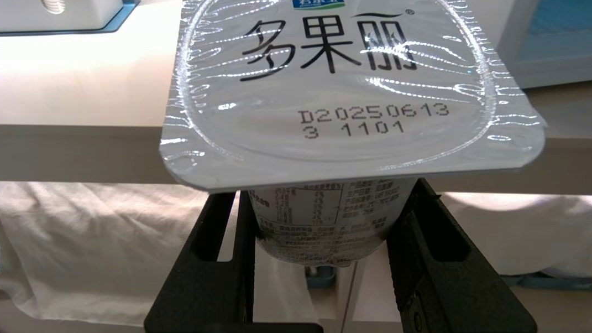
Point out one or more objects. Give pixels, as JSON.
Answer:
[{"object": "cup", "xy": [341, 82]}]

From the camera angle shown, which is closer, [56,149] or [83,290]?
[56,149]

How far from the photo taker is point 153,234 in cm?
73.5

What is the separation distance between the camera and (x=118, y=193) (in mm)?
763

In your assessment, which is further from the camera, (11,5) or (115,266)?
(115,266)

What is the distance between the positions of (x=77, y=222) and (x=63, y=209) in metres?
0.042

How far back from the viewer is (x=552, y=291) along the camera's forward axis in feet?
2.659

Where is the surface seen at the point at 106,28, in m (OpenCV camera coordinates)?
(-0.348, -0.253, 0.654)

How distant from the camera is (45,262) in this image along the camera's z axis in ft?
2.516

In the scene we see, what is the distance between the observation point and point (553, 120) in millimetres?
443

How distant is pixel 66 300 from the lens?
769 millimetres

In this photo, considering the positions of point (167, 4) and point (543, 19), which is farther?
point (167, 4)

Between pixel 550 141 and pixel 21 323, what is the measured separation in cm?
108.3

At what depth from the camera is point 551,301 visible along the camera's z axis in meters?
0.794

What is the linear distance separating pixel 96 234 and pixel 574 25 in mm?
916

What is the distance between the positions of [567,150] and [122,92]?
562mm

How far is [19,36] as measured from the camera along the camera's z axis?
0.632 m

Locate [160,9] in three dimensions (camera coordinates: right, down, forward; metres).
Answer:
(-0.281, -0.324, 0.742)
